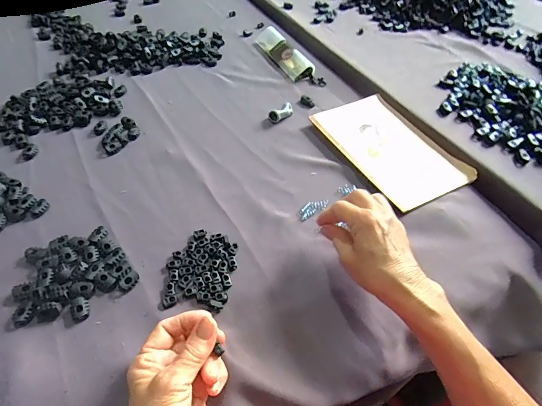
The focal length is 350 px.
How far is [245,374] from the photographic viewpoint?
30.5 centimetres

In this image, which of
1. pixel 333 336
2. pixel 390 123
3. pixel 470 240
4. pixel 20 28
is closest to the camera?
pixel 333 336

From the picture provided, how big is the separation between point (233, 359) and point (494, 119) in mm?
526

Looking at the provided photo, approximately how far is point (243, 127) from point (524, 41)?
667mm

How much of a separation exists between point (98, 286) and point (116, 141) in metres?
0.225

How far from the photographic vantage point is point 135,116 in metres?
0.527

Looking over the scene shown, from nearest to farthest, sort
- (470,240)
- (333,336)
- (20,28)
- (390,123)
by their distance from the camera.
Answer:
(333,336)
(470,240)
(390,123)
(20,28)

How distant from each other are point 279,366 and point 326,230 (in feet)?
0.472

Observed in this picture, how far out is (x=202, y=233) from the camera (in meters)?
0.402

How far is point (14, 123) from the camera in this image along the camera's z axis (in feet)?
1.581

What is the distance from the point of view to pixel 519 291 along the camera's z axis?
1.373 feet

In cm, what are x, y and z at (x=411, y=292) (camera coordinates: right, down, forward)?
(11.8, 7.6, 30.1)

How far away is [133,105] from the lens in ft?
1.780

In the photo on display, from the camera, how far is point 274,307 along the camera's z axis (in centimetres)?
35.5

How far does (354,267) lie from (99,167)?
35.6cm

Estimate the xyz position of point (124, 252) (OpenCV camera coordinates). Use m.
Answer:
(-0.164, 0.055, 0.376)

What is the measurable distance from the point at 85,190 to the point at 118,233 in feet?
0.285

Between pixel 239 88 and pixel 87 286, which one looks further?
pixel 239 88

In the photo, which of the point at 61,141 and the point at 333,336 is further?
the point at 61,141

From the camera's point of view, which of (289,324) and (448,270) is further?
(448,270)

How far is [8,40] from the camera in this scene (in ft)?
2.102

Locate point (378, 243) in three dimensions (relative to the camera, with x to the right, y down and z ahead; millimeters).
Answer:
(96, 37, 317)

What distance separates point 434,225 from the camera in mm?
439
